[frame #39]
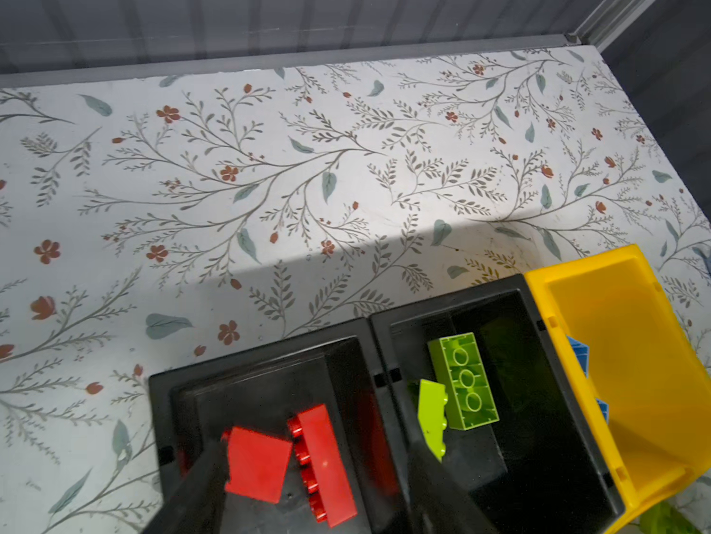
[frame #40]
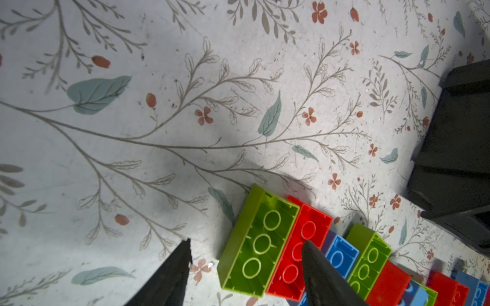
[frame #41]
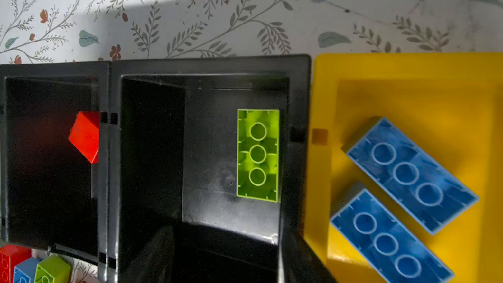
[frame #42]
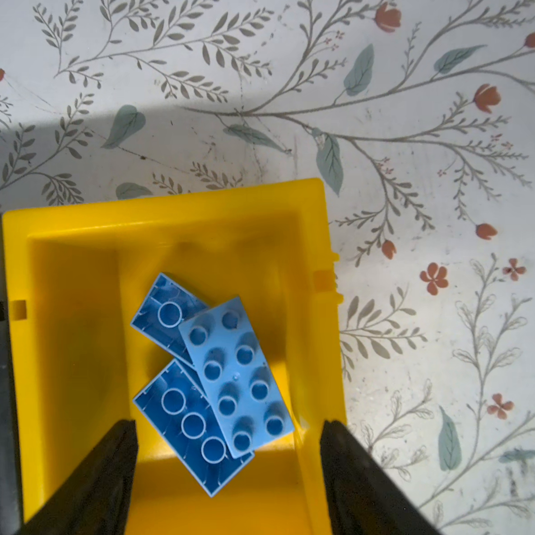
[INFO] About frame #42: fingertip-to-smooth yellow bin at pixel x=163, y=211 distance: 3.0 inches
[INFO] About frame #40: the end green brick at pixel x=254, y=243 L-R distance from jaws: right 0.3 inches
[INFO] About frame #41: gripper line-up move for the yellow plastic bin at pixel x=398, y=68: right 2.7 inches and up 2.6 inches
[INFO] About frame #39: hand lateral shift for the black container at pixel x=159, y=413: left 2.9 inches
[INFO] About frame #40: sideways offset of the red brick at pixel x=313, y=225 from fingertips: right 2.0 inches
